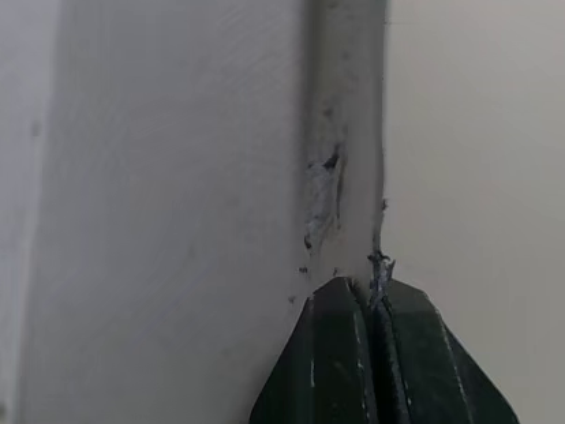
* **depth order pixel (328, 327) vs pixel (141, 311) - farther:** Pixel (141, 311)
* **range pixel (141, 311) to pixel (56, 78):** 0.051 m
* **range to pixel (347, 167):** 0.100 m
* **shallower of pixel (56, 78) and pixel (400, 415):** Pixel (400, 415)
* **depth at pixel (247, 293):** 0.100 m
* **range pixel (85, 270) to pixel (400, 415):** 0.063 m
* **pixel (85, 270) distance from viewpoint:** 0.097 m
